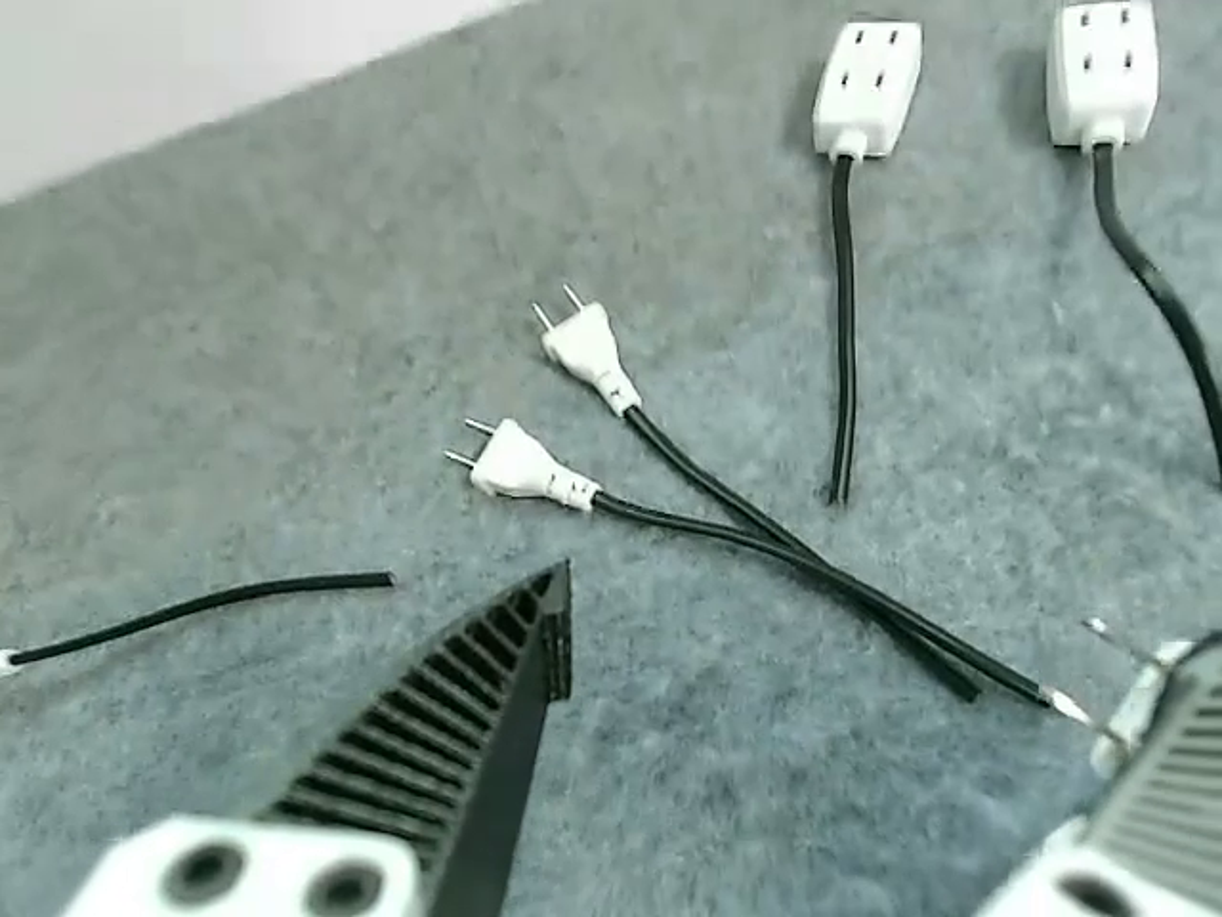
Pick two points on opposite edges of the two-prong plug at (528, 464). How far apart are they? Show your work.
Actual size ≈ 1.8 cm
Opposite edges: (506, 495), (541, 447)
Size in pixels = √((541 - 506)² + (495 - 447)²) = 59 px
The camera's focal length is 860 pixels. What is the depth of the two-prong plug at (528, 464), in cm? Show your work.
Depth = focal length × actual size / size in pixels = 860 × 1.8 / 59 = 26.2 cm
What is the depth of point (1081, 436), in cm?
23.5
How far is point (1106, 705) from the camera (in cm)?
20.2
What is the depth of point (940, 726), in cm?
20.9
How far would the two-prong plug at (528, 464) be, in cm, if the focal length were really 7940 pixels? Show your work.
Depth = focal length × actual size / size in pixels = 7940 × 1.8 / 59 = 242.2 cm
